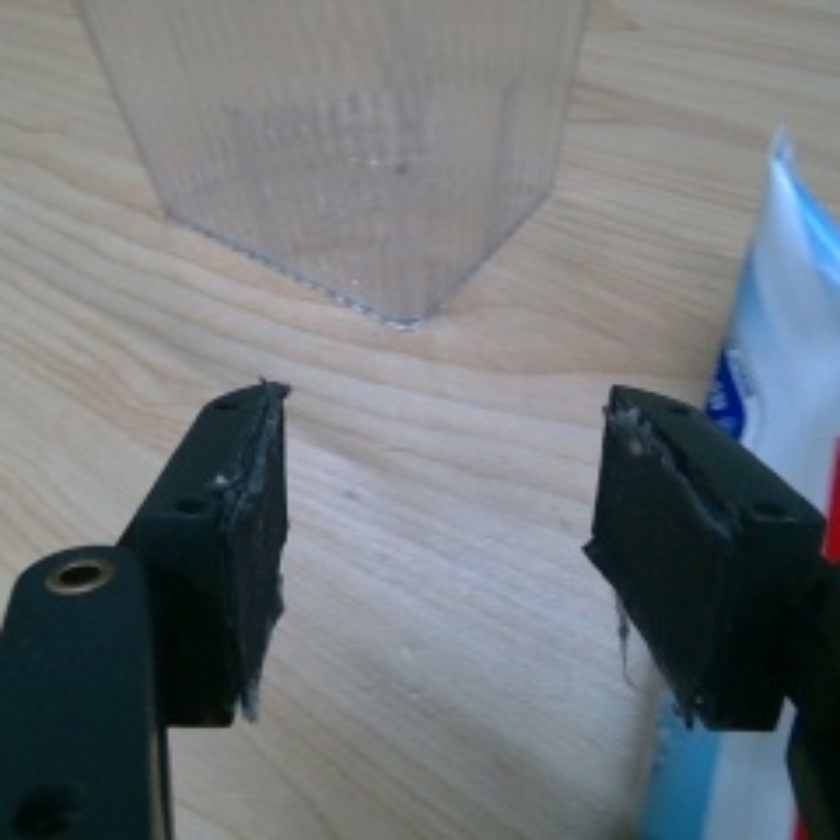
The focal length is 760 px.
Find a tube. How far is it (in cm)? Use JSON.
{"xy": [834, 390], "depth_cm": 14.0}
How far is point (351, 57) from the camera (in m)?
0.144
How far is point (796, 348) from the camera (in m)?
0.149
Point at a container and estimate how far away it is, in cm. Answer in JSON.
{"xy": [341, 145], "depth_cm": 16.3}
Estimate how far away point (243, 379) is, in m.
0.196
